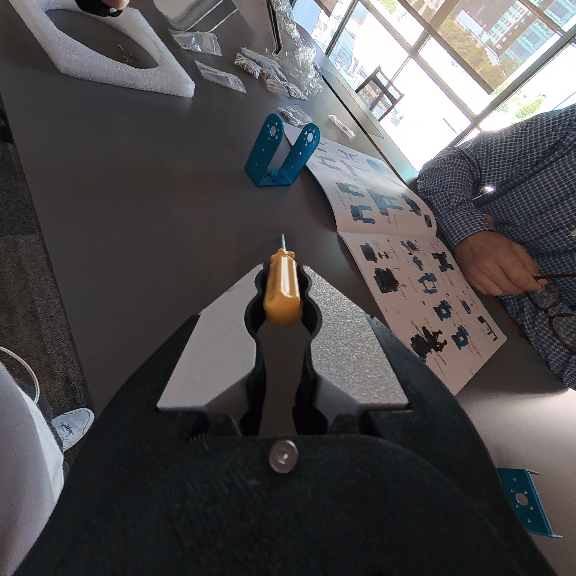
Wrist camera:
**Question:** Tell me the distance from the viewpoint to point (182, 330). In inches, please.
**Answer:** 3.5 inches.

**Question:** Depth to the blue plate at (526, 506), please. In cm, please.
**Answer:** The blue plate at (526, 506) sits about 20.5 centimeters away.

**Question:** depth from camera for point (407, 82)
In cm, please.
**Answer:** I'd estimate 311.3 centimeters.

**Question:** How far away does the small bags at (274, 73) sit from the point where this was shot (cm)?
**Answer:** The small bags at (274, 73) sits about 41.5 centimeters away.

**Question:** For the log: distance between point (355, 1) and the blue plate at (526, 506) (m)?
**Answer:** Roughly 5.116 meters.

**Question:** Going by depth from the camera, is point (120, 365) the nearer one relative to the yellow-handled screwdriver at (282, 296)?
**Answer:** no

